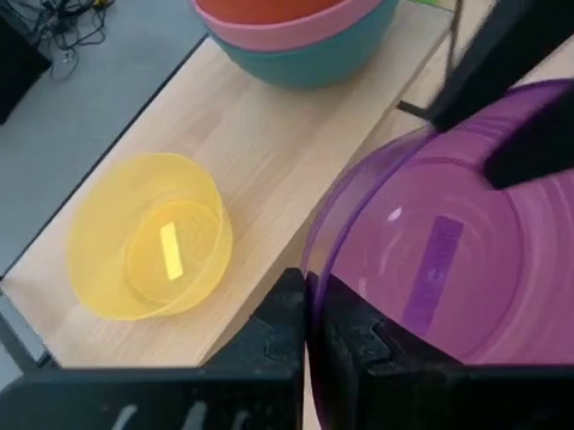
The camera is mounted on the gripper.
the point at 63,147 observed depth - 179 cm
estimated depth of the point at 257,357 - 6 cm
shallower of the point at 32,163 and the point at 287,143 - the point at 287,143
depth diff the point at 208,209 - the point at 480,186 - 16 cm
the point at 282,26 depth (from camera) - 23 cm
